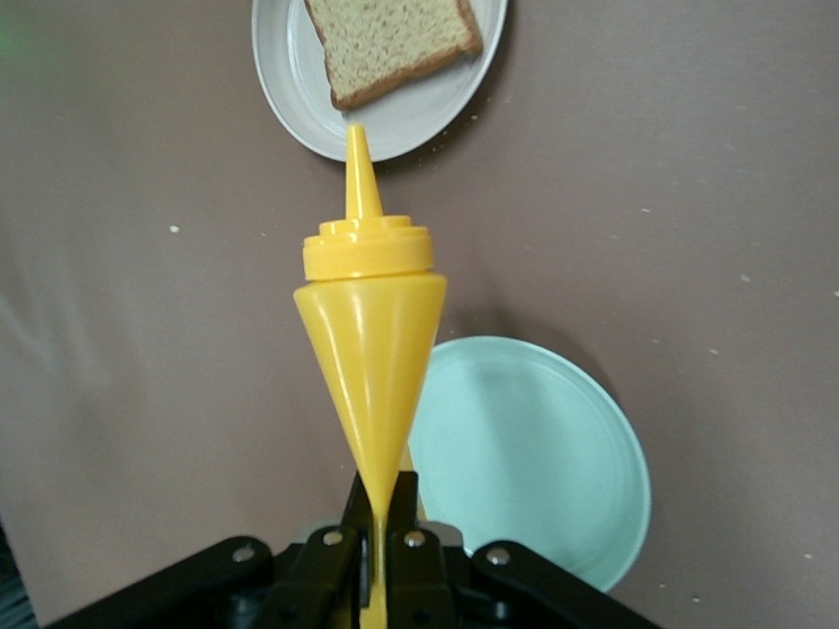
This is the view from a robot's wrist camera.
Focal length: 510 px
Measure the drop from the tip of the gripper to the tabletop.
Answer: Approx. 210 millimeters
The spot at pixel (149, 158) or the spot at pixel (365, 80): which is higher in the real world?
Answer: The spot at pixel (365, 80)
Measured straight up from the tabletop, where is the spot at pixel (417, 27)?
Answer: Approx. 25 millimeters
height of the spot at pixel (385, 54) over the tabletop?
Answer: Approx. 23 millimeters
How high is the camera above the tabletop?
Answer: Approx. 346 millimeters
